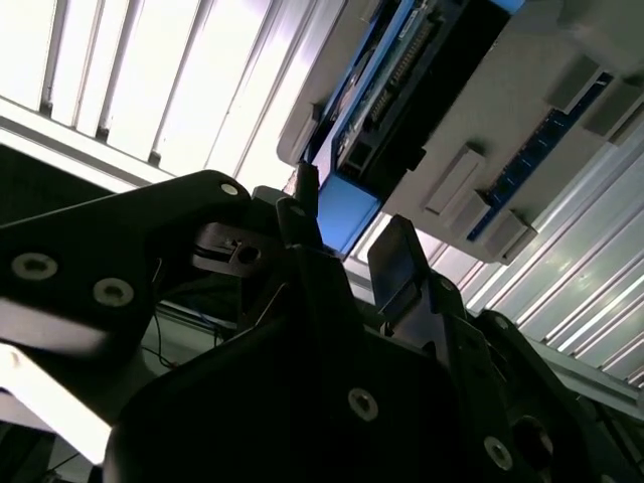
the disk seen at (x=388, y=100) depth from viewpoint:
5 in.
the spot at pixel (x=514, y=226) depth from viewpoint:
12 in.
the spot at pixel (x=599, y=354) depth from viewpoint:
16 in.
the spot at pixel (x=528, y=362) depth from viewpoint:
4 in.
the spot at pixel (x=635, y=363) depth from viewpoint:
16 in.
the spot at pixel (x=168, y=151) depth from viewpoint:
12 in.
